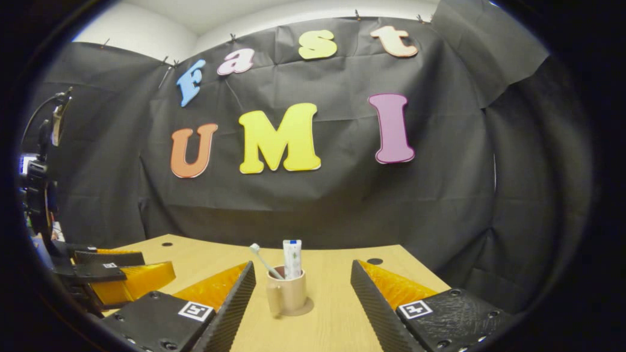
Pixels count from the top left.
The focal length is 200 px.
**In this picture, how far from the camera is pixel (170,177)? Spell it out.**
eighty-six centimetres

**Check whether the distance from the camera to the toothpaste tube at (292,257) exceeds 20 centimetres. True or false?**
true

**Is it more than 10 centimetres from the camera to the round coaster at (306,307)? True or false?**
true

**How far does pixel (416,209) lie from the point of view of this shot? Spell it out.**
sixty-five centimetres

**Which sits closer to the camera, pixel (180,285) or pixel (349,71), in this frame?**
pixel (180,285)

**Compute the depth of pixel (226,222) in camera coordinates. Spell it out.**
seventy-six centimetres

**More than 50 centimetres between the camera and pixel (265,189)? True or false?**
true

